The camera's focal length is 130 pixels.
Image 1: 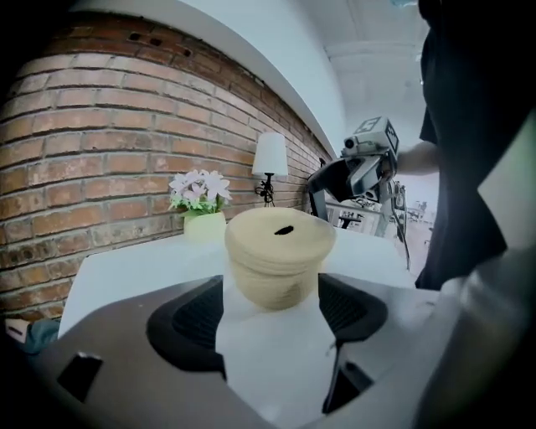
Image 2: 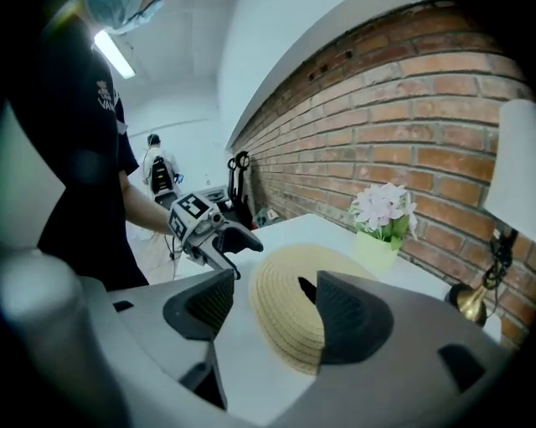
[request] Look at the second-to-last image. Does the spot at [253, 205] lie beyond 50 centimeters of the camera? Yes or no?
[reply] Yes.
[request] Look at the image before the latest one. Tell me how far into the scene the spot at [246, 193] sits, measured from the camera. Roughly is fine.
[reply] About 57 centimeters.
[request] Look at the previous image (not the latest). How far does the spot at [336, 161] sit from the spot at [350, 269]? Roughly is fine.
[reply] About 23 centimeters.
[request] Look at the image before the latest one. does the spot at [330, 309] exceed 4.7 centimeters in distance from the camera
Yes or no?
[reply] Yes.
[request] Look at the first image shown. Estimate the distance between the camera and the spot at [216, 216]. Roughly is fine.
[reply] About 35 centimeters.
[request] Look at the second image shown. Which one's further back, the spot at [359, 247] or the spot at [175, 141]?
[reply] The spot at [175, 141].
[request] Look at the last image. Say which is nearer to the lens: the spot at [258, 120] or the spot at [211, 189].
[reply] The spot at [258, 120].
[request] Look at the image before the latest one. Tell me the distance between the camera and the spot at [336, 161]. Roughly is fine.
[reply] About 22 centimeters.
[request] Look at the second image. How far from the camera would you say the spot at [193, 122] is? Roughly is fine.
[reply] About 196 centimeters.
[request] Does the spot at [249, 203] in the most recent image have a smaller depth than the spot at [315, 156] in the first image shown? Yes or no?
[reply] No.
